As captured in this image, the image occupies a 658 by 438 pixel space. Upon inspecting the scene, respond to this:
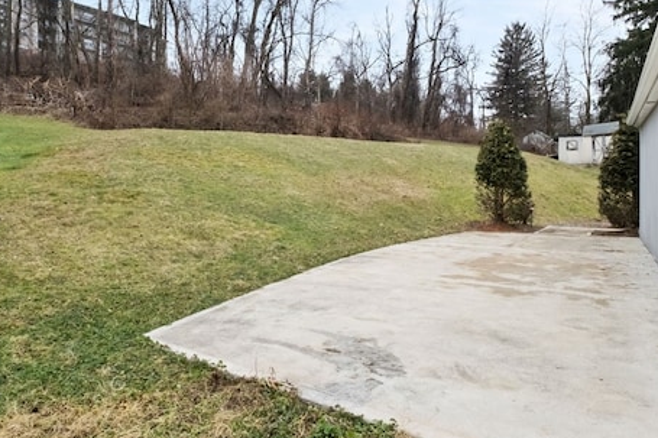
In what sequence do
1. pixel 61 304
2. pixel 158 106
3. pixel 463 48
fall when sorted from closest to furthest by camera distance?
pixel 61 304, pixel 158 106, pixel 463 48

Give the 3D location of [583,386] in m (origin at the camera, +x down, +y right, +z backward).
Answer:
(0.87, 1.33, -2.51)

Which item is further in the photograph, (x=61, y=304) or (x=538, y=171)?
(x=538, y=171)

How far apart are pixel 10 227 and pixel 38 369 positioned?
10.5ft

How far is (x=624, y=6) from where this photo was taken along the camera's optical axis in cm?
2623

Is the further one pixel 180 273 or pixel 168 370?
pixel 180 273

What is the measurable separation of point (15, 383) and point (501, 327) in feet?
10.3

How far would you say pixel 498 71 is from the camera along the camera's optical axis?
122 ft

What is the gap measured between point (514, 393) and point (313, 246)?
14.7ft

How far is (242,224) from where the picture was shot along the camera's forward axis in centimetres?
703

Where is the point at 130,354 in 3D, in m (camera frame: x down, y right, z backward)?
(0.88, -1.30, -3.11)

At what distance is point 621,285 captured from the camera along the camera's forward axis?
4744 millimetres

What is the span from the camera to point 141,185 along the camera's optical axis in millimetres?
7639

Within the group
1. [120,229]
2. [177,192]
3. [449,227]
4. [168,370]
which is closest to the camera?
[168,370]

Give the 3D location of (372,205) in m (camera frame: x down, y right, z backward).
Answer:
(-0.30, 0.93, -10.07)

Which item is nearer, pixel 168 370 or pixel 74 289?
pixel 168 370

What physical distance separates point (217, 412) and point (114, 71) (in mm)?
18649

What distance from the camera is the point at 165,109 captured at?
15.2 meters

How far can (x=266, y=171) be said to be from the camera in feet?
34.2

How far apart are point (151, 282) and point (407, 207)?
7002 mm

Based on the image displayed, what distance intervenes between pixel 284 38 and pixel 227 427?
25.5 meters

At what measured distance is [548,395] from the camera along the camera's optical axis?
7.94 ft

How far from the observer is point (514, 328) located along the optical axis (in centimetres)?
341
